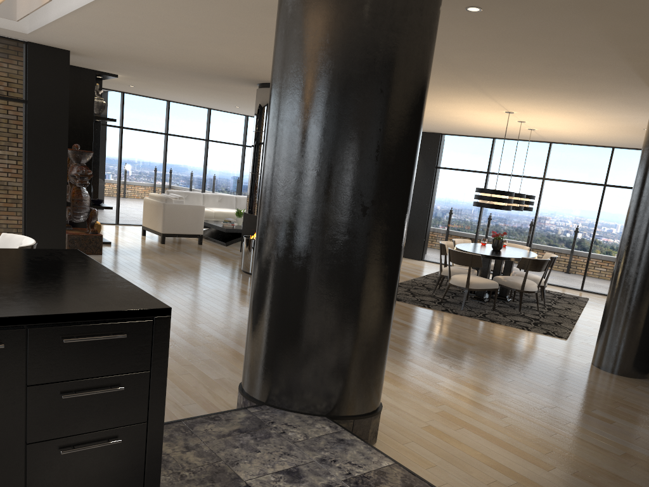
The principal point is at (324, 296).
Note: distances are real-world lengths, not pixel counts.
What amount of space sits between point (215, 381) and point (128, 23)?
349cm

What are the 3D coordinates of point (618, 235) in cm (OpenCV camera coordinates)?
(551, -115, 1047)

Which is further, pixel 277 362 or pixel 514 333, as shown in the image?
pixel 514 333

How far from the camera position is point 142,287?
22.2 ft

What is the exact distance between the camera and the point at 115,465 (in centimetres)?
202

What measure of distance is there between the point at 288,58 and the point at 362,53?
41 centimetres

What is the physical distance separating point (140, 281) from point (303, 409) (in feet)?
14.7

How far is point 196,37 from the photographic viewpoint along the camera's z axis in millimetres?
5422

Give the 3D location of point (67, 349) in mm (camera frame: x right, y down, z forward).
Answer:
(-833, 168, 1813)

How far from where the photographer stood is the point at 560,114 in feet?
24.1

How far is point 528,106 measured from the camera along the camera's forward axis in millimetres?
7022

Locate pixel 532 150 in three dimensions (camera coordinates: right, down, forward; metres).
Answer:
(4.09, -2.89, 11.03)

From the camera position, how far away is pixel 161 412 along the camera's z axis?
2082 mm

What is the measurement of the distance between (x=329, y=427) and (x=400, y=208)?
1.29 metres

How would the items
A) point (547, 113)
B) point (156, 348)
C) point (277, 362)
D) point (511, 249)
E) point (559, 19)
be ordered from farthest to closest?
point (511, 249), point (547, 113), point (559, 19), point (277, 362), point (156, 348)

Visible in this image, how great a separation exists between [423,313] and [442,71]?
2.99 m

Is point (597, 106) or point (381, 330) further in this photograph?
point (597, 106)

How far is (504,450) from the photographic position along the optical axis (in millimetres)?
3636

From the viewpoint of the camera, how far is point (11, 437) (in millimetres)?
1771

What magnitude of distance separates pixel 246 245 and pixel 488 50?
15.6 feet

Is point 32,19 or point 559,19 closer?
point 559,19

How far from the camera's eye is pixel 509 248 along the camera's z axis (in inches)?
366

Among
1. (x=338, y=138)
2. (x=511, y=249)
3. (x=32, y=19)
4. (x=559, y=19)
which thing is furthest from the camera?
(x=511, y=249)
